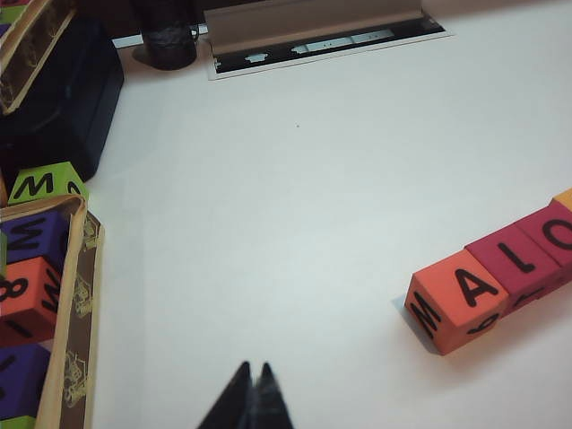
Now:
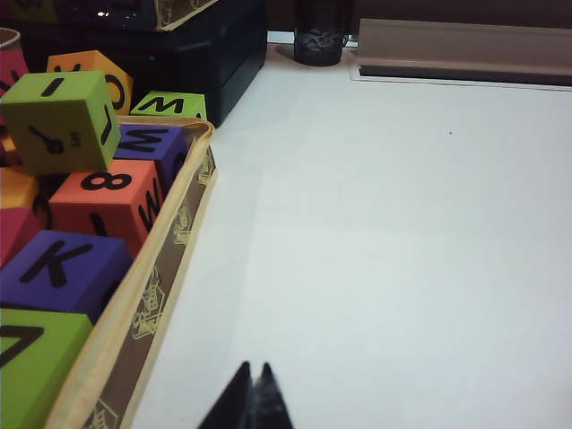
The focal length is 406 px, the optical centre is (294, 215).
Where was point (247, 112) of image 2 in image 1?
[118, 147]
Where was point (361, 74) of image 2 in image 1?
[217, 70]
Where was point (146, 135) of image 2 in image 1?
[28, 230]
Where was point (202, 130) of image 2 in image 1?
[76, 203]
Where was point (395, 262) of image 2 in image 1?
[258, 273]
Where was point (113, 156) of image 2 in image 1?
[6, 262]
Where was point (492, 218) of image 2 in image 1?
[328, 209]
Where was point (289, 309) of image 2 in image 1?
[182, 339]
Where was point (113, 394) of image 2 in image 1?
out of view
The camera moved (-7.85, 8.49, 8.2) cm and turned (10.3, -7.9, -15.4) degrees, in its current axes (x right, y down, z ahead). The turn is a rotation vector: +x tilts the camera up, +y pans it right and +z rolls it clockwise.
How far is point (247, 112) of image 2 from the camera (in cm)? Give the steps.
In image 1: (118, 147)
Lens distortion: small
Without the rotation = (118, 147) rotated by (-10.3, 7.9, 15.4) degrees = (197, 187)
Shift in y = 187 - 112 = 75 px
Pixels from centre = 187 - 215 = -28 px
Depth = (focal length · move down - pixels from centre · move ahead) / shift = (406 · 8.49 - (-28) · 8.2) / 75 = (3446.94 - (-229.6)) / 75 = 3676.54 / 75 = 49.0 cm
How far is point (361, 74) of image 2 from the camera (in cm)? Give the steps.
In image 1: (217, 70)
Lens distortion: small
Without the rotation = (217, 70) rotated by (-10.3, 7.9, 15.4) degrees = (305, 142)
Shift in y = 142 - 74 = 68 px
Pixels from centre = 142 - 215 = -73 px
Depth = (focal length · move down - pixels from centre · move ahead) / shift = (406 · 8.49 - (-73) · 8.2) / 68 = (3446.94 - (-598.6)) / 68 = 4045.54 / 68 = 59.5 cm
